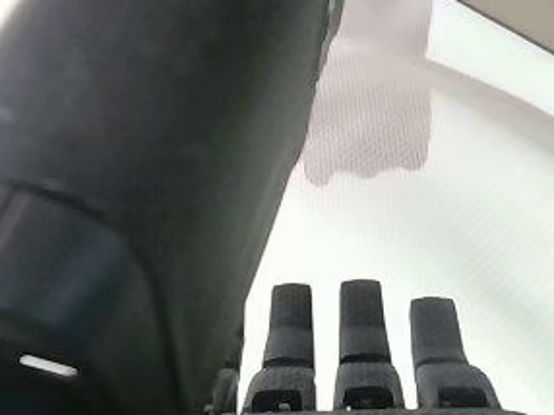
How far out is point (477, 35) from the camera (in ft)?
1.229

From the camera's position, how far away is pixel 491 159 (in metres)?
0.307

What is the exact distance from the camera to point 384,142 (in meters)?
0.329

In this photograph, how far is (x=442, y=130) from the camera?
0.323 meters
